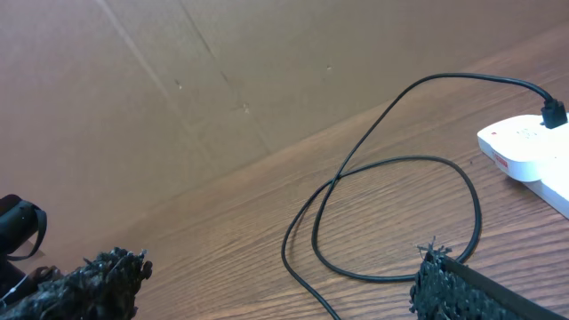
Q1. Would a gripper nudging the plug straight to the image's vertical midline push it right or left?
1: left
2: right
A1. 1

Q2. If the power strip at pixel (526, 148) is the target, is a leftward correction in the camera view the wrong move?
1: yes
2: no
A2. 1

